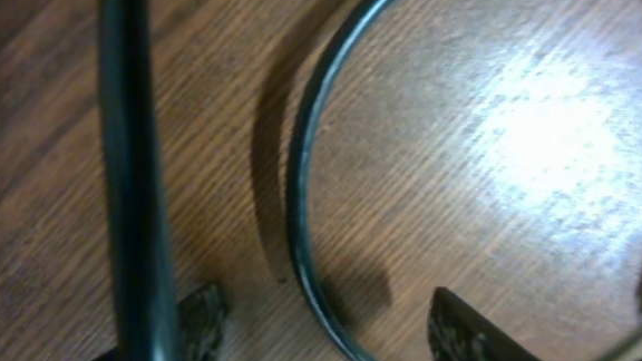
Prompt: I'm trying to figure out if the spot at pixel (591, 291) or the spot at pixel (263, 18) is closer to the camera. Which?
Response: the spot at pixel (263, 18)

Prompt: If I'm looking through this camera, how far away is the spot at pixel (356, 181), in inches?
Response: 4 inches

Prompt: Depth to the spot at pixel (398, 76), please. Measure in inches.
Response: 4 inches

Prompt: Depth to the spot at pixel (451, 245), please. Measure in inches.
Response: 4 inches

Prompt: What's the depth of the spot at pixel (480, 150) in this frame, in inches?
Response: 4 inches

Prompt: distance from camera to the spot at pixel (45, 134), in inches?
Response: 3 inches

